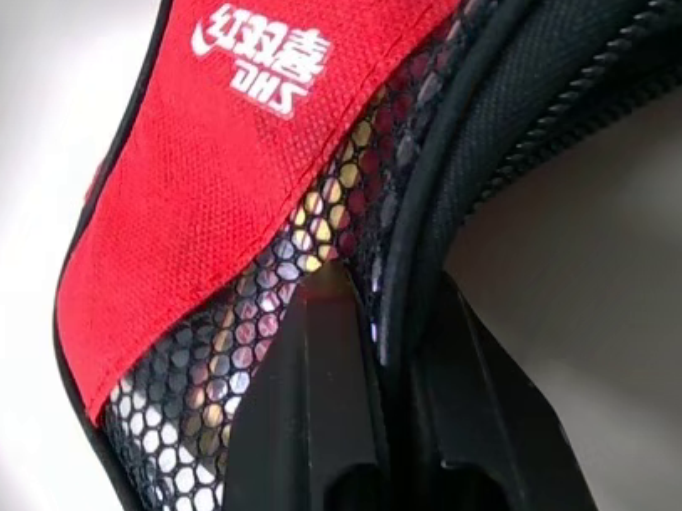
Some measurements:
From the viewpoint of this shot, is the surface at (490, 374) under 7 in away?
yes

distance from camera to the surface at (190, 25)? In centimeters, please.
about 13.1 cm

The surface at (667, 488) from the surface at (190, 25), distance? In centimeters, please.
about 11.6 cm

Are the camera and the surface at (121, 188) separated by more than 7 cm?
yes

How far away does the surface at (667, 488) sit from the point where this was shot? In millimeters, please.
about 98 mm

